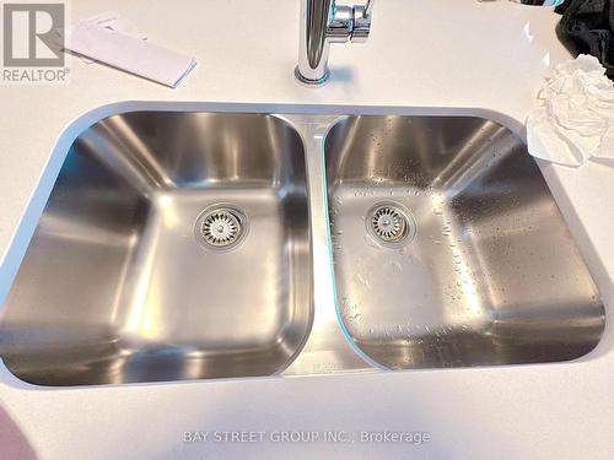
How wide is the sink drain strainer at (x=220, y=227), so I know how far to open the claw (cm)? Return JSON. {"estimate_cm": 11.0}
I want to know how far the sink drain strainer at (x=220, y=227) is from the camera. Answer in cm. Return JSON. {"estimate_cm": 88.5}
